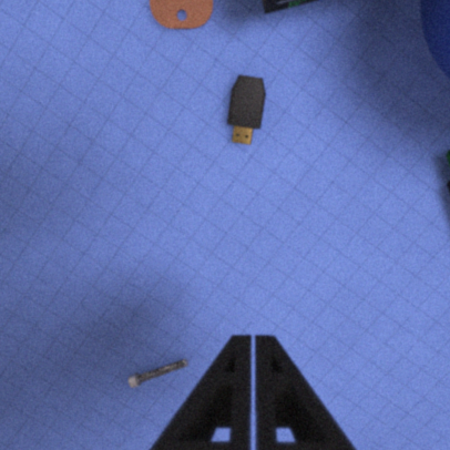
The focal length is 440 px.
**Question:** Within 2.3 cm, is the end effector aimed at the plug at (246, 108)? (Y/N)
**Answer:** N.

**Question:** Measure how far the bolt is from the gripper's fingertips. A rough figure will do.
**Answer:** 12 cm.

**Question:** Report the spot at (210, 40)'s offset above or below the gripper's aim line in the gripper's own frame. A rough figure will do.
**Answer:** 8 cm up.

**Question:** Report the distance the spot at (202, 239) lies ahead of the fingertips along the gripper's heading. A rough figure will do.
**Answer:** 9 cm.

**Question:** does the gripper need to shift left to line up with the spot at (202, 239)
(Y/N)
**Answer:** Y.

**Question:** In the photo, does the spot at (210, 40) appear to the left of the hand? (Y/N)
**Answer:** Y.

